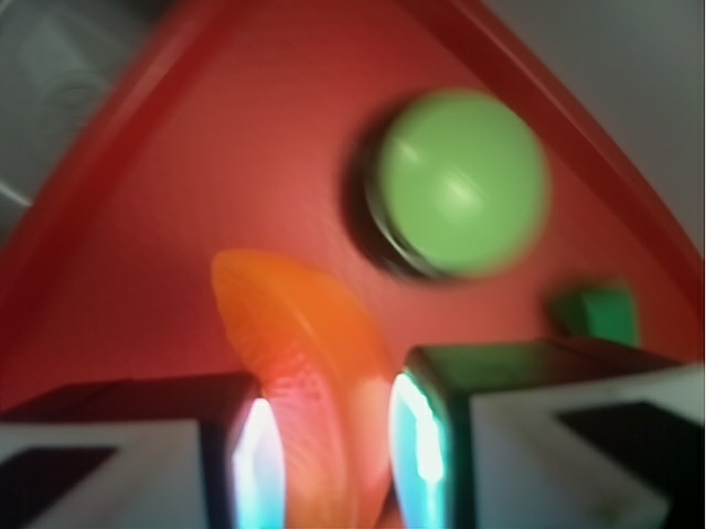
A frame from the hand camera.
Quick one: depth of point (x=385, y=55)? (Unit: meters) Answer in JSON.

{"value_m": 0.165}

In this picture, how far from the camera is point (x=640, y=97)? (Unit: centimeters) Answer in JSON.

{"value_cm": 18.6}

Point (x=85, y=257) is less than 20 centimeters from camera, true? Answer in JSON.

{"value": true}

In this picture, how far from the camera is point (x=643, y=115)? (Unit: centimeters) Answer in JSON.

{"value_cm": 18.9}

